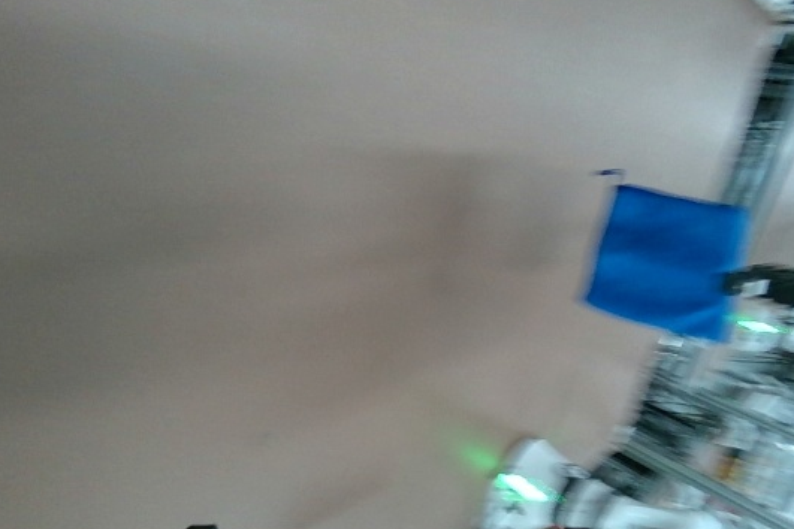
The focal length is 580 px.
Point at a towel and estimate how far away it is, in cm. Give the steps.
Pixel: (667, 253)
Edge pixels: (654, 325), (680, 197)
Apparent size = √((680 − 654)² + (325 − 197)²) = 131 px
Real size ≈ 14.9 cm
Distance = focal length × real size / apparent size = 580 × 14.9 / 131 = 66.0 cm
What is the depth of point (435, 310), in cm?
78.4
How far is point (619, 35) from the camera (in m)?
0.862
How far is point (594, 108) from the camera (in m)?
0.889
